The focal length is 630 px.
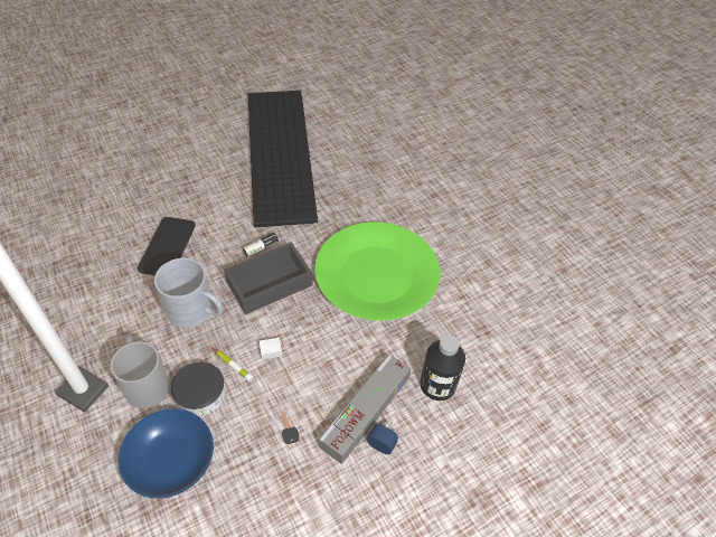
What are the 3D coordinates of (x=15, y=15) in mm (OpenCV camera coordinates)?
(-942, -696, 1739)

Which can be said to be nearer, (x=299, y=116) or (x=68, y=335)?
(x=68, y=335)

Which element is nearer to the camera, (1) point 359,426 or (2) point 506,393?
(1) point 359,426

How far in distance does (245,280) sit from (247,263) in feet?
0.120

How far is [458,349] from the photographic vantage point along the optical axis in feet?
3.247

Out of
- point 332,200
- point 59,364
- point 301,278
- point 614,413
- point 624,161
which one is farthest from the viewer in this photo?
point 624,161

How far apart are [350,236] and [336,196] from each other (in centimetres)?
13.1

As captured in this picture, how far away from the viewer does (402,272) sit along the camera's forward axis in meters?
1.222

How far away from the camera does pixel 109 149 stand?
1415 mm

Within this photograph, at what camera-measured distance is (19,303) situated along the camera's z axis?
0.831 metres

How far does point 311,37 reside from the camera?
172.3cm

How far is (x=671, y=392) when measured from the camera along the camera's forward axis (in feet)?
3.561

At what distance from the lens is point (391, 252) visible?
1252 millimetres

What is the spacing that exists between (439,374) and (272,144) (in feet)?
2.270

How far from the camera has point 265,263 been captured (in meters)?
1.209

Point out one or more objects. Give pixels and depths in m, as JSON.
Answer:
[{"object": "battery", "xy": [260, 244], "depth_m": 1.233}, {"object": "can", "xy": [198, 388], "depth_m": 1.019}, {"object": "tray", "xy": [269, 278], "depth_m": 1.203}, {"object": "charger", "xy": [383, 437], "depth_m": 0.970}]

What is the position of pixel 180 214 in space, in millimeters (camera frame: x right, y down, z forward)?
(-364, -111, 1301)

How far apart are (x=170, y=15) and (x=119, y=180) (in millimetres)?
663
